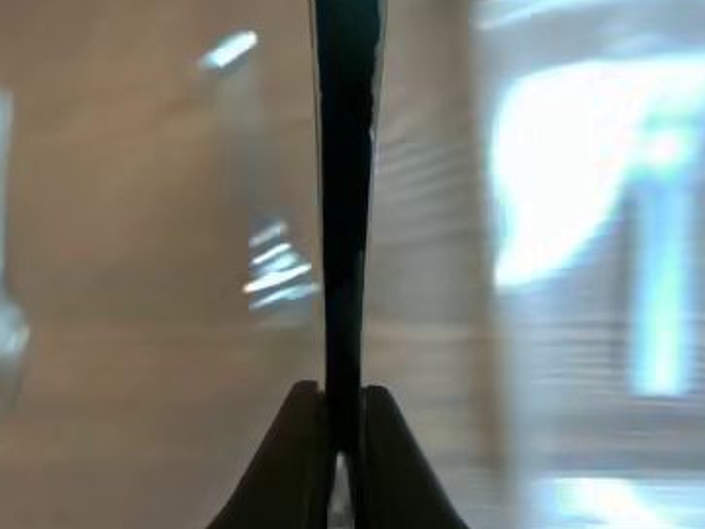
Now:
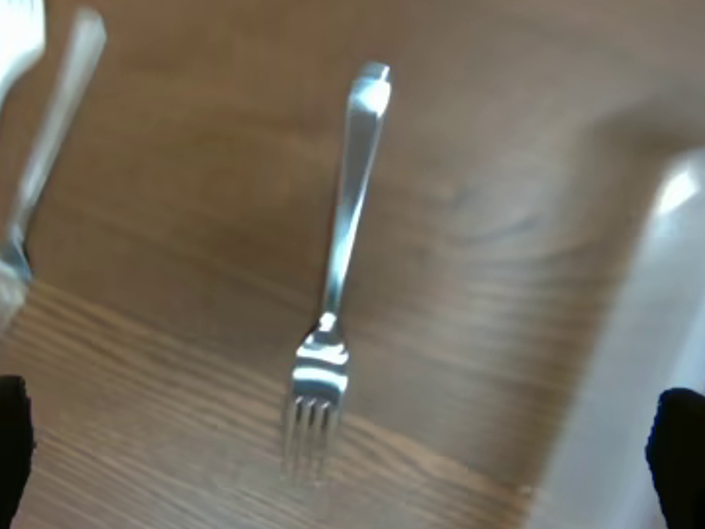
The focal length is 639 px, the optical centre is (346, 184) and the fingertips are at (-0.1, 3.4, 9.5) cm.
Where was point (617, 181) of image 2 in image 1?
[447, 35]
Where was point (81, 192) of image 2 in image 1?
[37, 236]
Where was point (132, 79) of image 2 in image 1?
[43, 127]
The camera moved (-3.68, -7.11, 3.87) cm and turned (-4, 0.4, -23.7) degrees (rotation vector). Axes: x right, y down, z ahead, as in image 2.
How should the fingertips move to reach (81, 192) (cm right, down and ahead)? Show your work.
In image 1: (37, 236)
Lens distortion: small
Without the rotation = (37, 236) rotated by (4, -0.4, 23.7) degrees = (45, 62)
Disparity in y = 62 − 192 = -130 px
Pixels from centre = 62 − 184 = -122 px
Depth = (focal length × move down − pixels from centre × move ahead) ÷ disparity = (639 × (-7.11) − (-122) × 3.87) ÷ (-130) = (-4543.29 − (-472.14)) ÷ (-130) = -4071.15 ÷ (-130) = 31.3 cm
Right of the camera = (x − centre x) × depth ÷ focal length = (81 − 346) × 31.3 ÷ 639 = -13.0 cm
Down from the camera = (y − centre y) × depth ÷ focal length = (192 − 184) × 31.3 ÷ 639 = 0.4 cm
Offset = (right, down, depth) − fingertips = (-13.0, 0.4, 31.3) − (-0.1, 3.4, 9.5) = (-12.9, -3.0, 21.8) cm
Would the fingertips close on that exact spot? no
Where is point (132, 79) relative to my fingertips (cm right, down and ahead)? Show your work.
In image 1: (43, 127)
Lens distortion: small
Without the rotation = (43, 127) rotated by (4, -0.4, 23.7) degrees = (92, -38)
Disparity in y = -38 − 79 = -117 px
Pixels from centre = -38 − 184 = -222 px
Depth = (focal length × move down − pixels from centre × move ahead) ÷ disparity = (639 × (-7.11) − (-222) × 3.87) ÷ (-117) = (-4543.29 − (-859.14)) ÷ (-117) = -3684.15 ÷ (-117) = 31.5 cm
Right of the camera = (x − centre x) × depth ÷ focal length = (132 − 346) × 31.5 ÷ 639 = -10.5 cm
Down from the camera = (y − centre y) × depth ÷ focal length = (79 − 184) × 31.5 ÷ 639 = -5.2 cm
Offset = (right, down, depth) − fingertips = (-10.5, -5.2, 31.5) − (-0.1, 3.4, 9.5) = (-10.4, -8.6, 22.0) cm
Would the fingertips close on that exact spot? no
